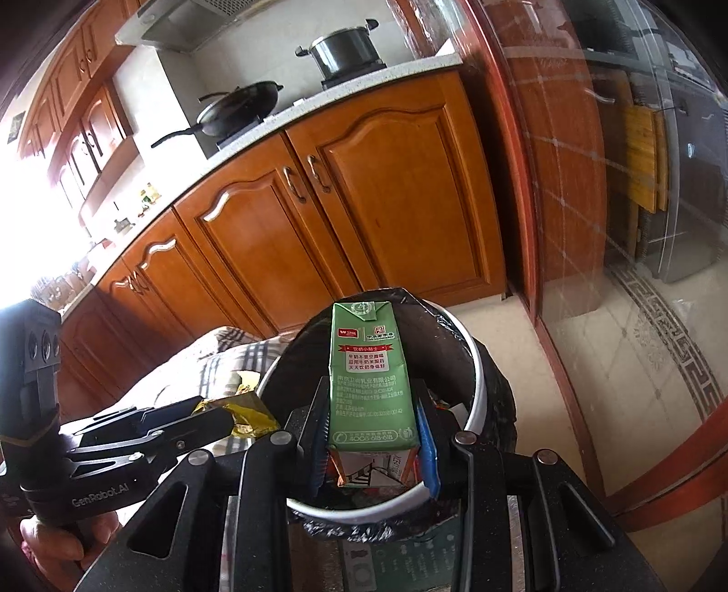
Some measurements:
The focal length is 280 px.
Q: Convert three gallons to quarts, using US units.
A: Three US gallons is 12 quarts.
Q: Is the wrapper at <248, 412> in excess of 360 mm from the lens? (Y/N)
A: N
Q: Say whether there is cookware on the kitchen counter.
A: Yes, there is cookware on the counter.
Q: Is the distance from the camera to the green milk carton at <371, 378> greater than the distance to point <283, 253>? (Y/N)
A: N
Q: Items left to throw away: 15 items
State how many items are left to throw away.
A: 15 items
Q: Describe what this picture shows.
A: A gripper holds a green carton over a lined trash bin in a kitchen with wooden cabinets, while a second gripper at the left holds a shiny yellow wrapper.
Q: Does the camera see point <554, 194> at a greater distance than point <194, 393>? (Y/N)
A: Y
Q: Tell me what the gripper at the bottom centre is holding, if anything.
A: It is holding a green drink carton.
